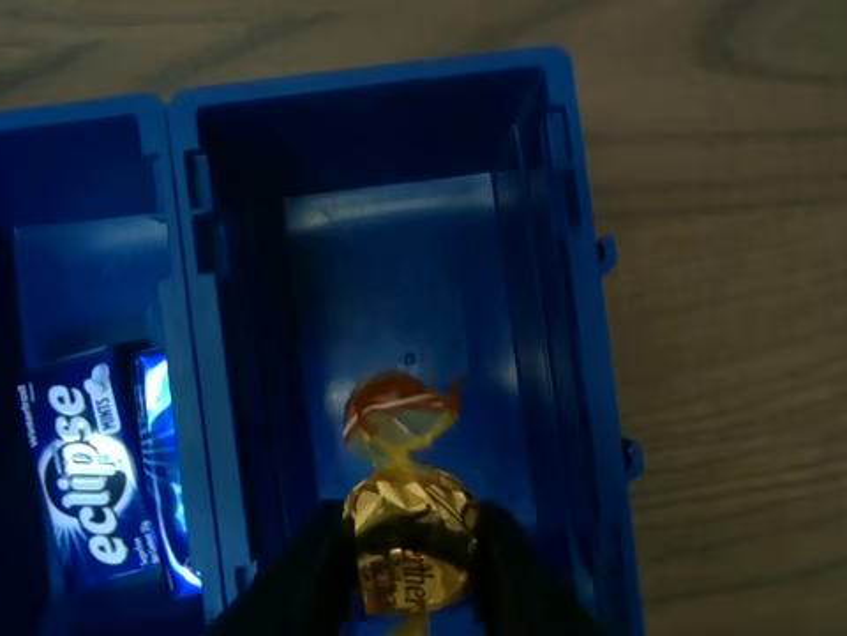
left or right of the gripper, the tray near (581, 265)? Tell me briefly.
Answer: Going by the photo, right.
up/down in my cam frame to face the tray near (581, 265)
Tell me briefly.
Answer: Direction: up.
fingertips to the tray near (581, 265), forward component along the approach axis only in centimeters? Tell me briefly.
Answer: The tray near (581, 265): 5.8 centimeters.
